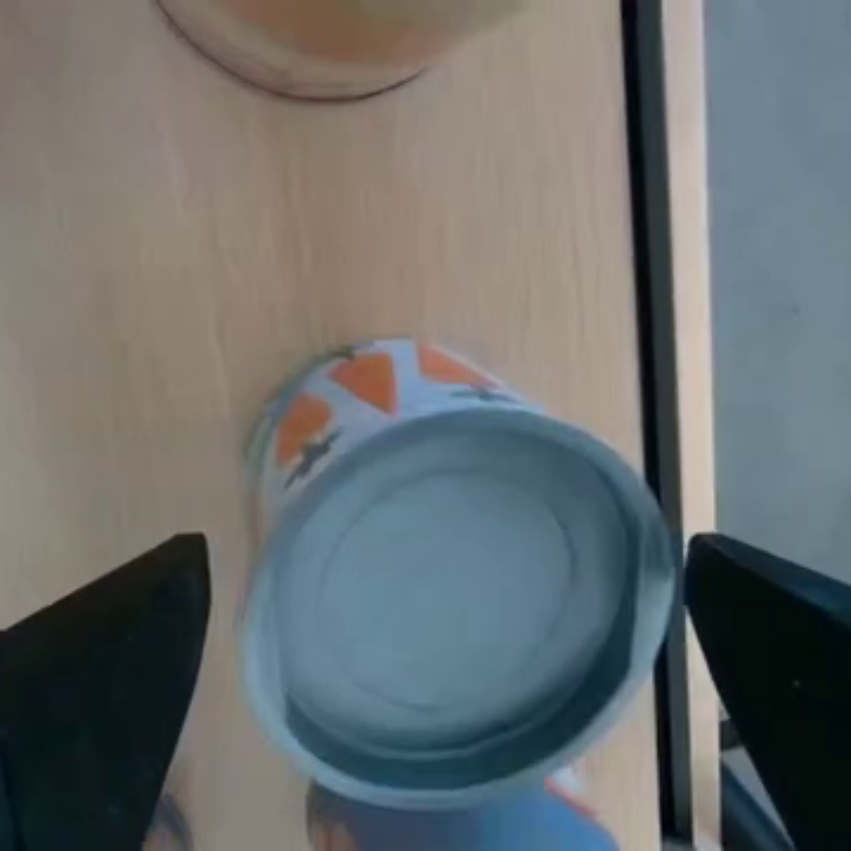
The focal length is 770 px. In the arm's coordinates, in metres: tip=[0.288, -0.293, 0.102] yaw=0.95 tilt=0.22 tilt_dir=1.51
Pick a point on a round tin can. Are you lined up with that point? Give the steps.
Round tin can: at (452, 592)
Going straight down, the gripper lands at: (439, 531)
Offset right in the image: about 0.003 m
Offset up in the image: about -0.010 m
Image right, in the arm's axes = (cos(yaw), sin(yaw)) = (cos(0.95), sin(0.95)) = (0.582, 0.813)
Image up, in the arm's axes = (-sin(yaw), cos(yaw)) = (-0.813, 0.582)
Move = offset right * image right + offset up * image up = 0.003 * (0.582, 0.813) + (-0.010) * (-0.813, 0.582) = (0.010, -0.003) m
New position = tip + move = (0.288, -0.293) + (0.010, -0.003) = (0.298, -0.296) m
Distance to move = sqrt(0.010^2 + (-0.003)^2) = 0.010 m
Lined up (within 0.02 m)? 0.010 < 0.02, so yes
